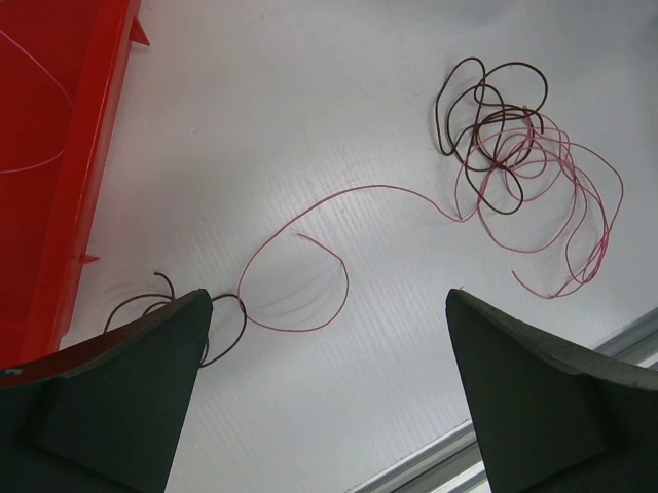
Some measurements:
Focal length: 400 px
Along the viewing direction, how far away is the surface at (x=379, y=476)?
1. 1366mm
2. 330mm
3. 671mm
2
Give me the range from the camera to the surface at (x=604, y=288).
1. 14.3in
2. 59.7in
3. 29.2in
1
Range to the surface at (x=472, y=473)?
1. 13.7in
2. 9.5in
1
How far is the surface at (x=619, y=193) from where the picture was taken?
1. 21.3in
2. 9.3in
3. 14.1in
3
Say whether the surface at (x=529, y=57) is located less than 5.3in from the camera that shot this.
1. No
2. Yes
1
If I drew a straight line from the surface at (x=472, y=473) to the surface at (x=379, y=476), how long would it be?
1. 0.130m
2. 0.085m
2
